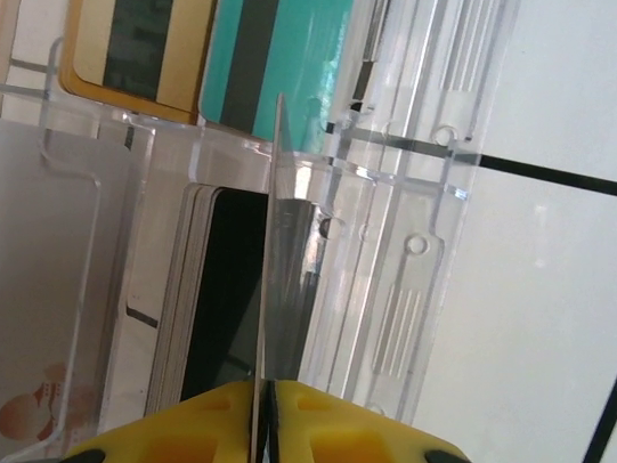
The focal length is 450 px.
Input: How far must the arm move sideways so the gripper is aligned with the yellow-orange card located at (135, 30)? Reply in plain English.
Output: The left-right offset of the yellow-orange card located at (135, 30) with respect to the end effector is 29 mm to the left.
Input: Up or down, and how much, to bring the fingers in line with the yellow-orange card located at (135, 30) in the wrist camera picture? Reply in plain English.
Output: In the gripper's frame, the yellow-orange card located at (135, 30) sits relative to its pointing line, up or down, at 70 mm up.
